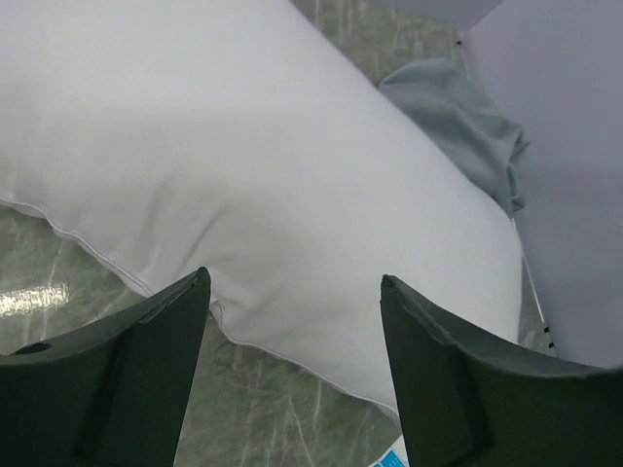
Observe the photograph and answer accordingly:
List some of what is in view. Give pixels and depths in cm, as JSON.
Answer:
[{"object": "pillowcase", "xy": [457, 122], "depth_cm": 45.3}, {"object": "pillow", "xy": [243, 146], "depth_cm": 24.7}]

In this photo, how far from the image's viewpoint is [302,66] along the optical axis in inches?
11.31

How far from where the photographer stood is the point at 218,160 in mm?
243

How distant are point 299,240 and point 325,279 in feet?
0.115

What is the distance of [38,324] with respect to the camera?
0.327m

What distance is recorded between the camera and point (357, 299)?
28.1 centimetres

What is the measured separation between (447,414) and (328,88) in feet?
0.853

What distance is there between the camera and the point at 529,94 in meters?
0.716

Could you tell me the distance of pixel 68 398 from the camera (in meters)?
0.064

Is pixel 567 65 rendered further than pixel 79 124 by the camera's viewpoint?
Yes

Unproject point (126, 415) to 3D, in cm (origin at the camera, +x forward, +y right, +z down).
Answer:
(8.4, -4.1, 4.0)

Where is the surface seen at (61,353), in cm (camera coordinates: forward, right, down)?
(7.0, -4.6, 2.2)

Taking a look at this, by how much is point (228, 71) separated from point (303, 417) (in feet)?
1.194

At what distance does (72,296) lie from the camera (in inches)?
13.55

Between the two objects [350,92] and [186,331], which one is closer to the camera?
[186,331]

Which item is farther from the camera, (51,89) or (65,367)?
(51,89)

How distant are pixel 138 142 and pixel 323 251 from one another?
0.461 ft

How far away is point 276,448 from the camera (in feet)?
1.336
